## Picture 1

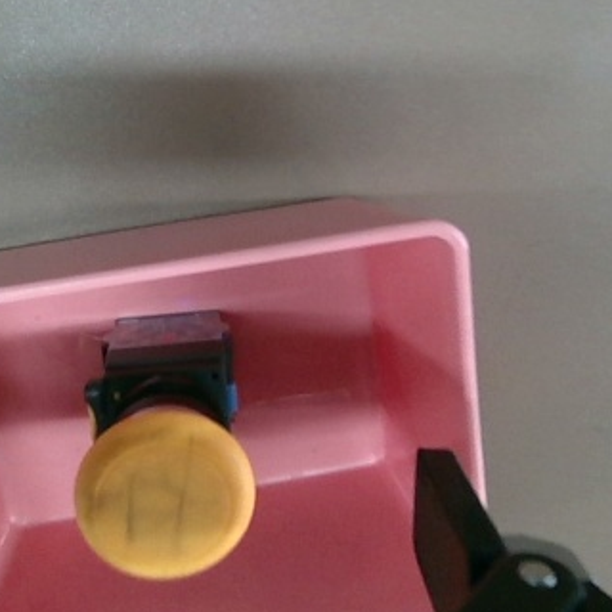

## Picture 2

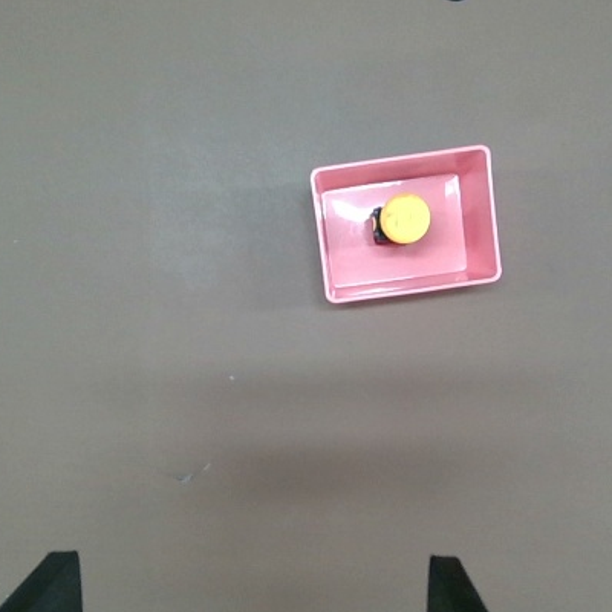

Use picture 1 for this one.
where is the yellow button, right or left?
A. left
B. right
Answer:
A
